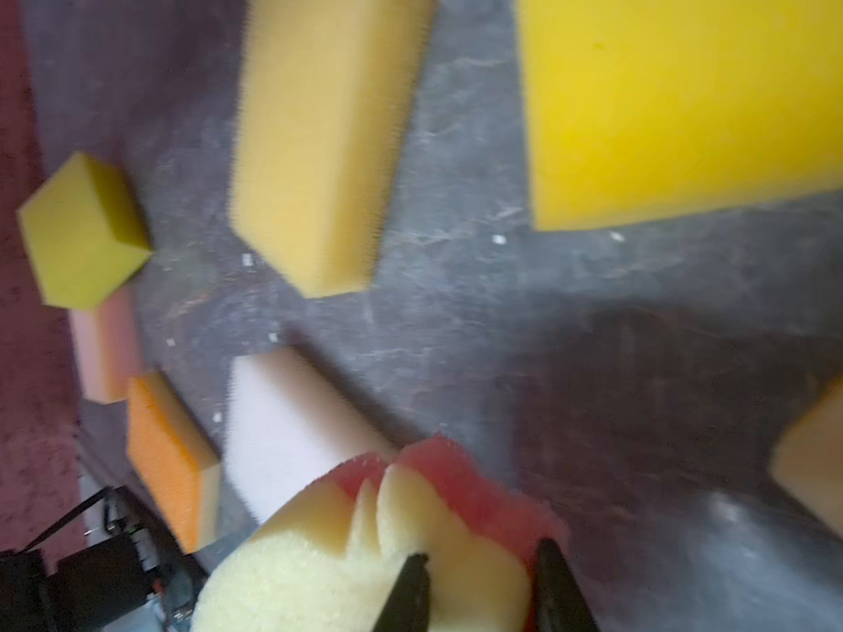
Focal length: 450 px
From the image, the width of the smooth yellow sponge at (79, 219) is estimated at 81 mm.
